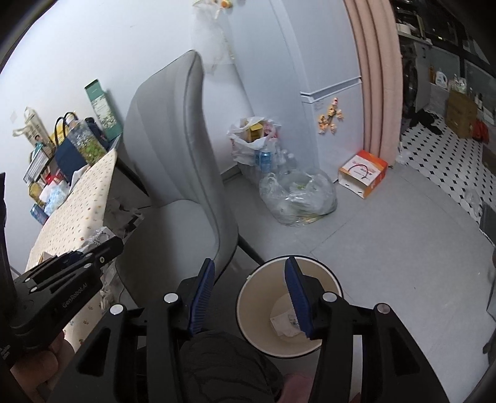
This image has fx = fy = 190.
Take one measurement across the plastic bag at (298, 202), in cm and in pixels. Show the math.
Physical size ≈ 28.2 cm
Edges: (294, 170), (301, 225)
Size in pixels = √((301 − 294)² + (225 − 170)²) = 55 px
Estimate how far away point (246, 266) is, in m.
0.919
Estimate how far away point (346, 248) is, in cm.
80.3
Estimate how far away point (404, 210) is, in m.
0.783
